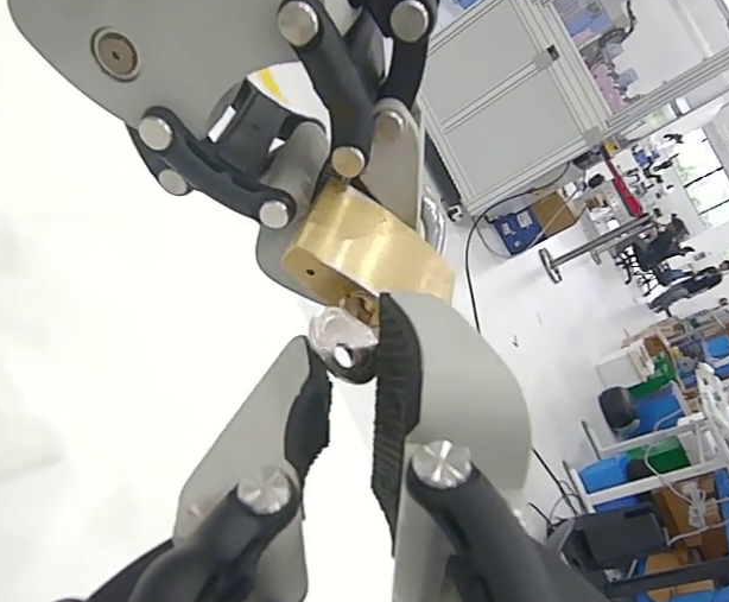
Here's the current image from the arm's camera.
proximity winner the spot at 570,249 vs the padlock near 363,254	The padlock near 363,254
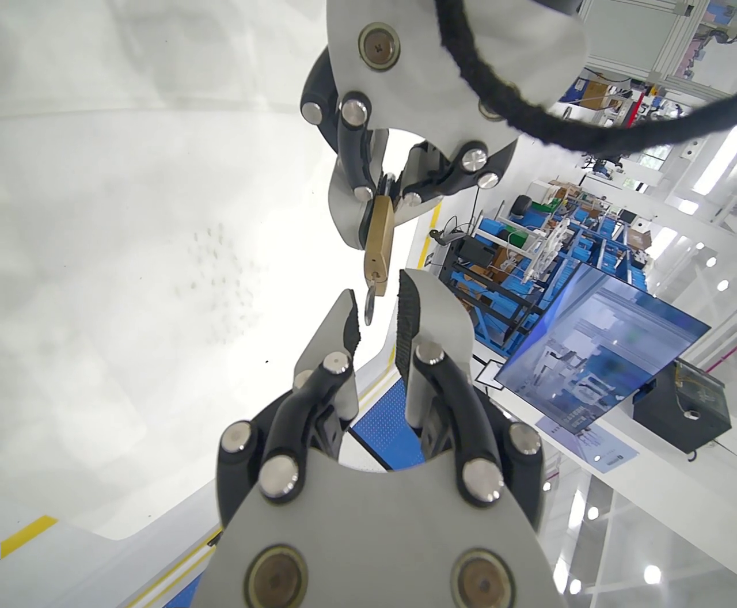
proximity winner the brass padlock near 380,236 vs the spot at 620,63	The brass padlock near 380,236
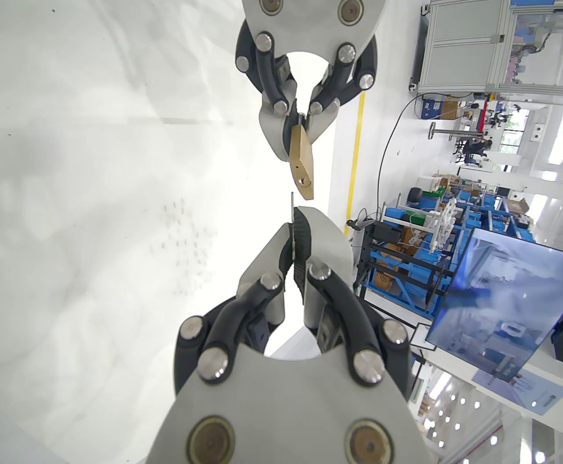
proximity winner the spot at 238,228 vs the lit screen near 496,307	The spot at 238,228
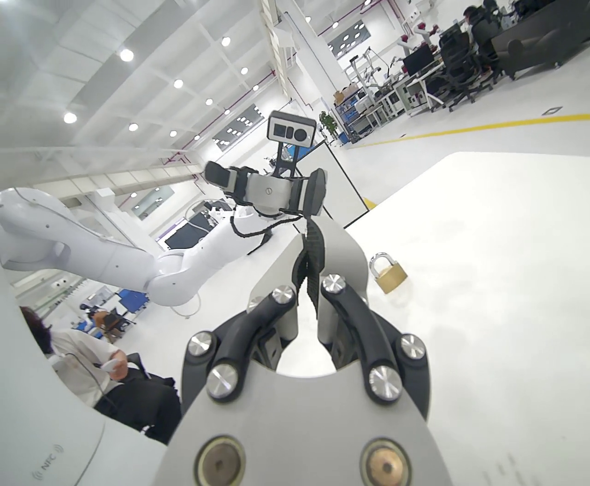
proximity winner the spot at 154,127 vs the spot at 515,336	The spot at 515,336
